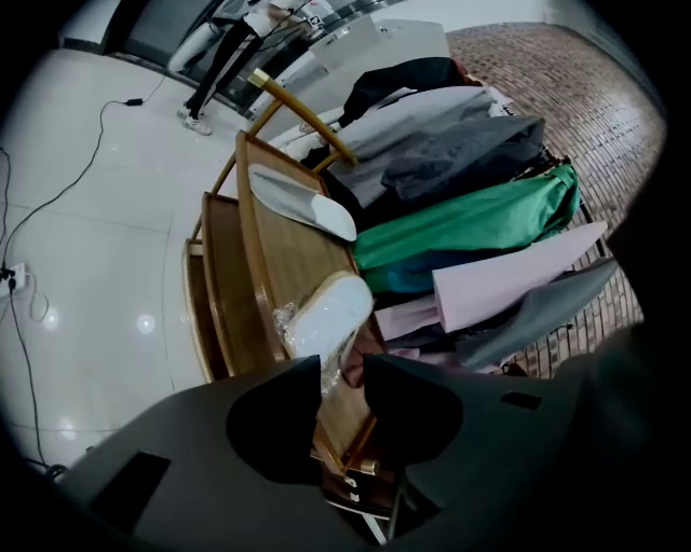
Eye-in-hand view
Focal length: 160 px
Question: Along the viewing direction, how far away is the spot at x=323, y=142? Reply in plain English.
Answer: Maybe 23.7 in.

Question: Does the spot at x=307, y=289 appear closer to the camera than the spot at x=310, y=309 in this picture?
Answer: No.

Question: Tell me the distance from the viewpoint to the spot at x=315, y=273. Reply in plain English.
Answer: It's about 11.8 in away.

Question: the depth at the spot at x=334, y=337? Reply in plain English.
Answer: 9.0 in or so.

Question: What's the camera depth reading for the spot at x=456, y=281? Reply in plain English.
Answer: Somewhere near 10.6 in.

